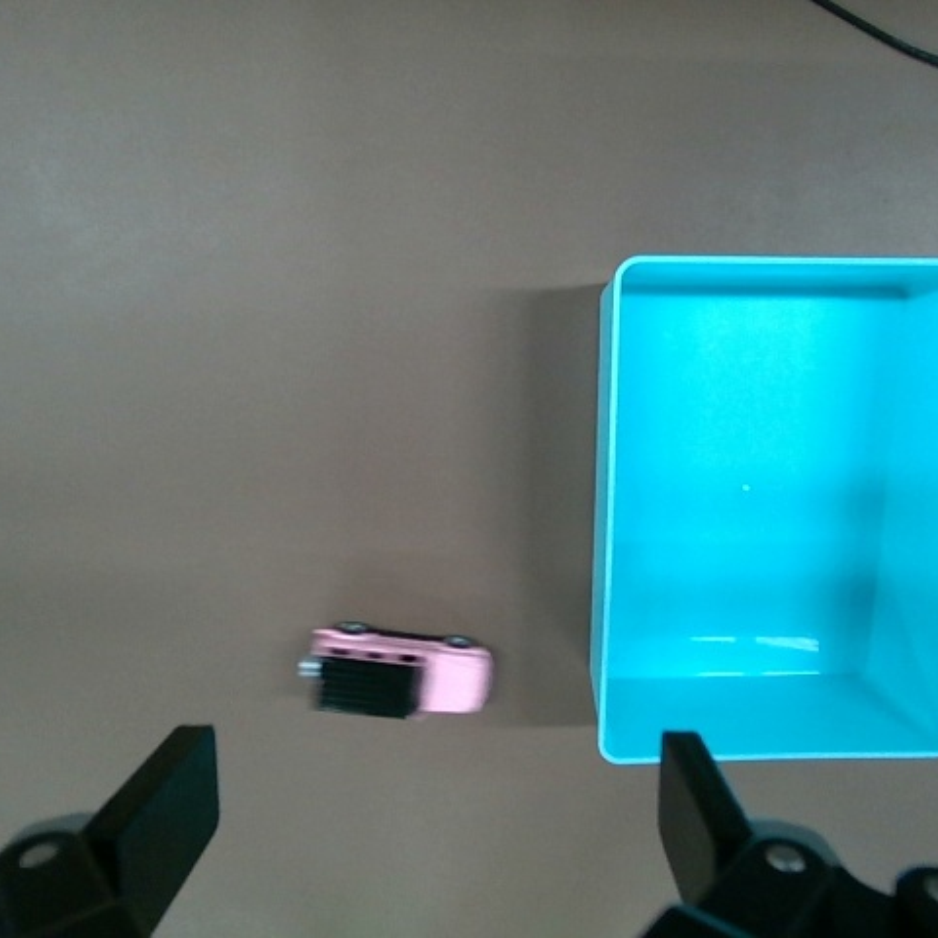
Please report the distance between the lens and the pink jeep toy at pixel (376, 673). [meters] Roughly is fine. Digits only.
0.56

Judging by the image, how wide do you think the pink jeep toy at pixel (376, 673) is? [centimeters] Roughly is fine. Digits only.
6

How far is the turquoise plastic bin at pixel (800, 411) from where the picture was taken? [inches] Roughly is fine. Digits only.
22

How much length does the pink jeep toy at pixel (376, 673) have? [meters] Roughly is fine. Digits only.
0.14

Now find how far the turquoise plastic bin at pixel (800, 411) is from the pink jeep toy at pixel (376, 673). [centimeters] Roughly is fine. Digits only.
36

